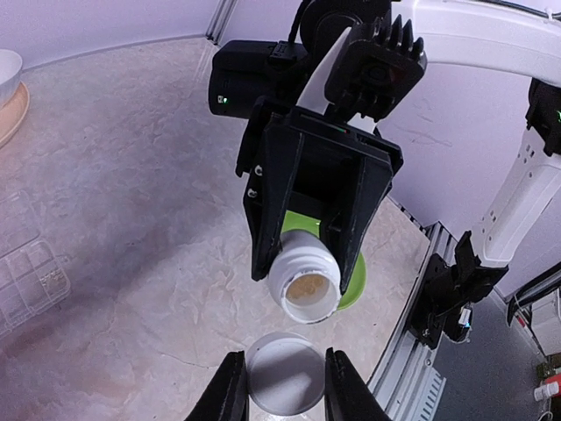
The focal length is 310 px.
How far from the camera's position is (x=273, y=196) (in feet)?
0.49

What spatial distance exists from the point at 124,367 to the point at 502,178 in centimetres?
69.2

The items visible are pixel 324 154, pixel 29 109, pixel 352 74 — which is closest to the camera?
pixel 352 74

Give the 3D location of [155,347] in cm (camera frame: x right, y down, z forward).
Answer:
(-12.1, 13.2, 26.2)

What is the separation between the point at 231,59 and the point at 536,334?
89.7 centimetres

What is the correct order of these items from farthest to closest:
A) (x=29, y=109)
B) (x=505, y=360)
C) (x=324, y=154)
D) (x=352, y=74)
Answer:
1. (x=505, y=360)
2. (x=29, y=109)
3. (x=324, y=154)
4. (x=352, y=74)

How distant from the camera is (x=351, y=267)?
148 mm

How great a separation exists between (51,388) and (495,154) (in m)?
0.75

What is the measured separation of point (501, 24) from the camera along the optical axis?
16.5 centimetres

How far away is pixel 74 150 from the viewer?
13.40 inches

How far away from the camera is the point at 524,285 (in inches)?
21.94

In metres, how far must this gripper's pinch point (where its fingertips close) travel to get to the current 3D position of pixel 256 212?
0.10

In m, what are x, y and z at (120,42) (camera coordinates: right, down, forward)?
(-0.342, -0.358, 0.530)

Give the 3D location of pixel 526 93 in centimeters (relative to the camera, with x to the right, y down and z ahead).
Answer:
(44.9, -21.5, 41.4)

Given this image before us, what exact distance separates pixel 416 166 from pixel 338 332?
41.6 centimetres

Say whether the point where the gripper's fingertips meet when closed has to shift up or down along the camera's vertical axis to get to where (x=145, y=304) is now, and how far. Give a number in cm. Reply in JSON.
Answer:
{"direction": "down", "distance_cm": 4.4}

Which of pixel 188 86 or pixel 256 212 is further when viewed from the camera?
pixel 188 86

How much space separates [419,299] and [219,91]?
16.52 inches

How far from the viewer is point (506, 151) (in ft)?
1.60

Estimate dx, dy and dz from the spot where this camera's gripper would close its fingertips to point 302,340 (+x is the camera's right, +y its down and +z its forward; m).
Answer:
(0.006, -0.009, 0.000)

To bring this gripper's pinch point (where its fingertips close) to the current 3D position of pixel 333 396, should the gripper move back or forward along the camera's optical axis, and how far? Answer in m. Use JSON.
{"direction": "back", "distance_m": 0.023}

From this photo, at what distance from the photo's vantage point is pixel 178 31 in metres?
0.64

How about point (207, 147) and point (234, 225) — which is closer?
point (234, 225)

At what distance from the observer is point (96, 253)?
0.942 feet

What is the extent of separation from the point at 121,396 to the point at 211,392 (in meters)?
0.23

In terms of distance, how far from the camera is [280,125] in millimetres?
165
